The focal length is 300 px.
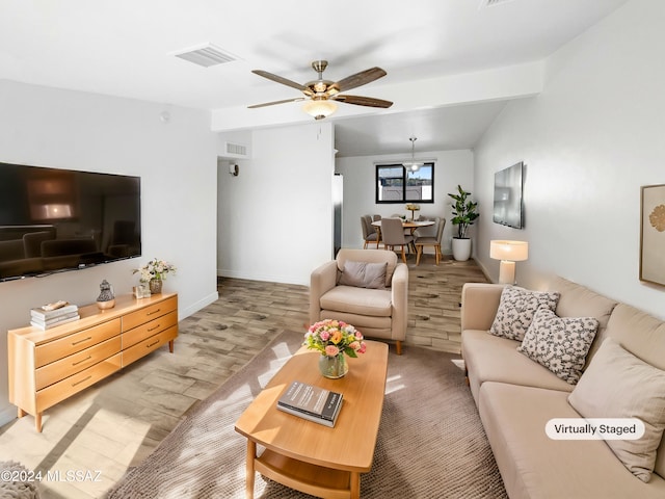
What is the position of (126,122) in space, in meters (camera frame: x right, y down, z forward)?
(-1.96, -1.21, 2.83)

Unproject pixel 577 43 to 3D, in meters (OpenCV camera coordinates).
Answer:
(1.84, -1.55, 2.25)

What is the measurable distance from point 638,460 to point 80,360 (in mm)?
3013

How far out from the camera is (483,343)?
82.0 inches

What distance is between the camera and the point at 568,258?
241 cm

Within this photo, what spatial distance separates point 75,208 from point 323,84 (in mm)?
2093

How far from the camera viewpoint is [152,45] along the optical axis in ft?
7.04

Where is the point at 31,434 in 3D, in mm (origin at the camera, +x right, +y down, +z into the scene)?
(-1867, 1145, 1854)

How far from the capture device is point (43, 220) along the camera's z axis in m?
2.04

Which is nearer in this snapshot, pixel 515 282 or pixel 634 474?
pixel 634 474

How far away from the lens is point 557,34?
2.22 m

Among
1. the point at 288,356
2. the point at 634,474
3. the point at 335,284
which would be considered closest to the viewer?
the point at 634,474

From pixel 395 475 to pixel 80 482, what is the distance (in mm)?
1619

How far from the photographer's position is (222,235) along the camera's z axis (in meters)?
5.66

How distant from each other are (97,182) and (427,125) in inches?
187

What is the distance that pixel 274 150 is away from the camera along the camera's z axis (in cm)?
514

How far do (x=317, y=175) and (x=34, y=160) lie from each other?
3.43m

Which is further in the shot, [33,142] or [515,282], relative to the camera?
[515,282]

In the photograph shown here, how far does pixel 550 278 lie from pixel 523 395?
1.61 m

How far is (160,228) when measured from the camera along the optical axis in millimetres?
3281

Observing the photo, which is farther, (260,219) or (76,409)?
(260,219)

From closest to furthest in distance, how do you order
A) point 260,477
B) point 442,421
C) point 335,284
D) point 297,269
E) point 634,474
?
point 634,474, point 260,477, point 442,421, point 335,284, point 297,269

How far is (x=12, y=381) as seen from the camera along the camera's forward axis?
193cm
